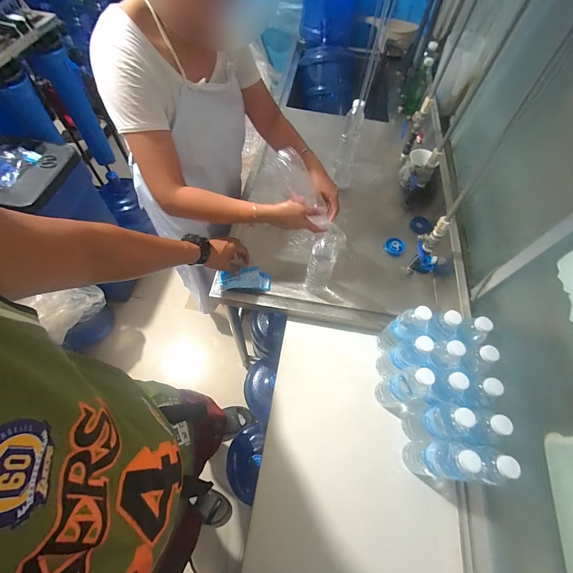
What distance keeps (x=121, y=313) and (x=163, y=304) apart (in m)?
0.233

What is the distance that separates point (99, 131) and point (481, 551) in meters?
2.258

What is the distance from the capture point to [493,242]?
2.620 feet

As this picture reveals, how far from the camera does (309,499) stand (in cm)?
65.4

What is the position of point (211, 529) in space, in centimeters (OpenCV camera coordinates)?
(-34.4, 111.7, 134.1)

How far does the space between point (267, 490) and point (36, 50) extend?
164.3 cm

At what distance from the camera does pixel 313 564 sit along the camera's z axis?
0.595 metres

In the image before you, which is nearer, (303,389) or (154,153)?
(154,153)

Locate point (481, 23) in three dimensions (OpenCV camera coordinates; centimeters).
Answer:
(72.6, -98.2, 108.5)

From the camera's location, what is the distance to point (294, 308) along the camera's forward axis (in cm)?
77.5

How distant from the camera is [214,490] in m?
1.357

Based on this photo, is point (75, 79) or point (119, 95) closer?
point (119, 95)

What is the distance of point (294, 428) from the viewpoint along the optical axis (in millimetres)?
691

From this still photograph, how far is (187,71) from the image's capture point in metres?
0.682

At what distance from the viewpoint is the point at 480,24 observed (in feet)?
3.567

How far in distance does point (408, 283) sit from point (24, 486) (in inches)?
33.82

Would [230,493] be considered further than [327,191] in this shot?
Yes

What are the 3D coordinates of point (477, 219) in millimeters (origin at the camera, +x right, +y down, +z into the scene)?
(574, -200, 875)

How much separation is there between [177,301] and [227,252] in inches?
45.84

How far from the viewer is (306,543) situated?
0.615 m

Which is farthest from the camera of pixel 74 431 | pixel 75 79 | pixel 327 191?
pixel 75 79

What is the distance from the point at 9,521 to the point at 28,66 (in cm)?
176.8

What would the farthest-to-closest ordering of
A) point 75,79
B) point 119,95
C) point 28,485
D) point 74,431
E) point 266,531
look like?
point 75,79 > point 266,531 > point 119,95 > point 74,431 > point 28,485
